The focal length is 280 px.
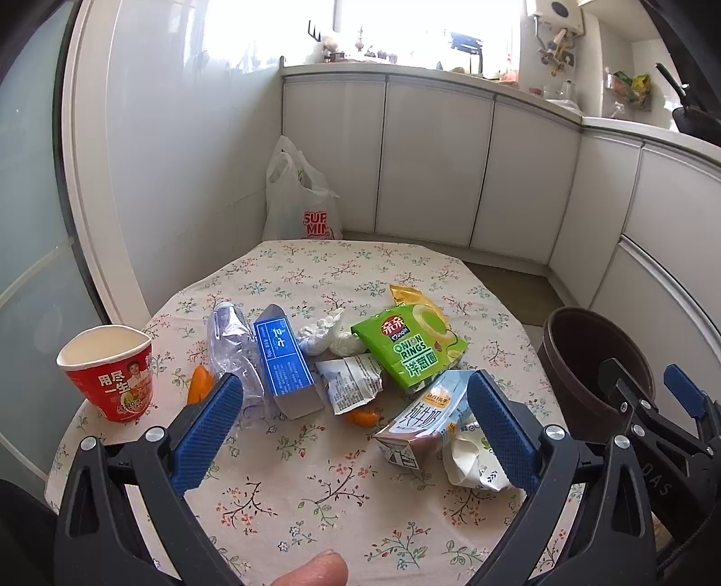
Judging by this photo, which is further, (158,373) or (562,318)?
(562,318)

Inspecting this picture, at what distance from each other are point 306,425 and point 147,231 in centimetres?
51.8

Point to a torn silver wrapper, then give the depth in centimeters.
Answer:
[354,381], 27.4 centimeters

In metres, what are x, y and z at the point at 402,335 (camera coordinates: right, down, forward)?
(0.053, 0.041, 0.309)

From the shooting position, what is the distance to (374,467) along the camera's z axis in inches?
9.03

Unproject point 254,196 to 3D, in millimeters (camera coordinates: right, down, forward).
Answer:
(-353, -356, 879)

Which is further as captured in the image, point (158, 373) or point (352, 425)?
point (158, 373)

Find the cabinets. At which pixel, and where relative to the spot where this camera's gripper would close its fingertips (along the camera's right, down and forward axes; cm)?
[433, 162], offset (29.5, -55.0, 80.4)

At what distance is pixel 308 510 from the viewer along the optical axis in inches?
7.43

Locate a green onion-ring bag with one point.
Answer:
(412, 345)

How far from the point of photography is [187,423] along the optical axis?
7.1cm

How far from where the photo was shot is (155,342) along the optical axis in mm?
336

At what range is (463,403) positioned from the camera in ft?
0.778

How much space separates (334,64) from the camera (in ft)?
2.472

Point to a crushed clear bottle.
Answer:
(228, 343)

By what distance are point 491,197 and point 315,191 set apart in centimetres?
68.5

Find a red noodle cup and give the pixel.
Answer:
[111, 372]

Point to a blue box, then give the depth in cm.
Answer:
(284,361), 26.4 cm

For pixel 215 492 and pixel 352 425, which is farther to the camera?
pixel 352 425

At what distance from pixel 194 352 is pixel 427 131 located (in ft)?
3.293

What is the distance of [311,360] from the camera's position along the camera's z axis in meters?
0.341

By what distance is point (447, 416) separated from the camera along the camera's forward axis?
0.227m

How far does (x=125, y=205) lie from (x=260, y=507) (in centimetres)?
55.3
